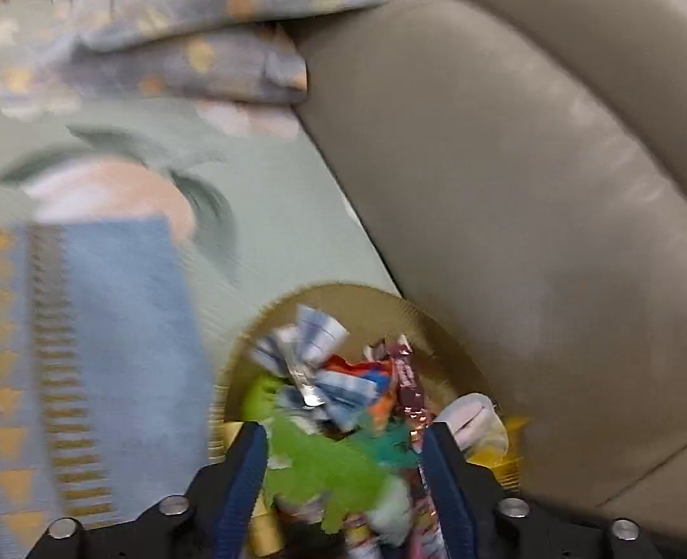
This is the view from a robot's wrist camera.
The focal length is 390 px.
<question>Roughly how far is the green toy crocodile seen at (327, 474) from the blue mat seen at (105, 385) in the actual scene? (in inches) Tell me briefly.</question>
<answer>~6.1 inches</answer>
<question>The green toy crocodile seen at (327, 474) and the beige padded headboard seen at (569, 194): which one is nearer to the camera? Tell me briefly.</question>
<answer>The green toy crocodile is nearer.</answer>
<question>Find the distance between the round gold tray seen at (346, 302) and the camera. (in inches) Tell me briefly.</question>
<answer>Estimated at 11.9 inches.</answer>
<question>which is nearer, the blue mat seen at (105, 385) or the surface at (462, 383)
Tell me briefly.</question>
<answer>Going with the blue mat seen at (105, 385).</answer>
<question>Checking: how far is the surface at (183, 373) from my camera right now? (in inches) Tell me briefly.</question>
<answer>10.0 inches or so.</answer>
<question>Checking: how far is the surface at (417, 328) from my camera right now? (in inches) Tell me briefly.</question>
<answer>It's 13.6 inches away.</answer>
<question>Which is further into the scene, the surface at (504, 402) or the surface at (316, 491)? Tell me briefly.</question>
<answer>The surface at (504, 402) sits farther back.</answer>
<question>need distance the beige padded headboard seen at (569, 194) to the surface at (504, 402)
(in inches) Tell me briefly.</question>
<answer>roughly 8.8 inches</answer>
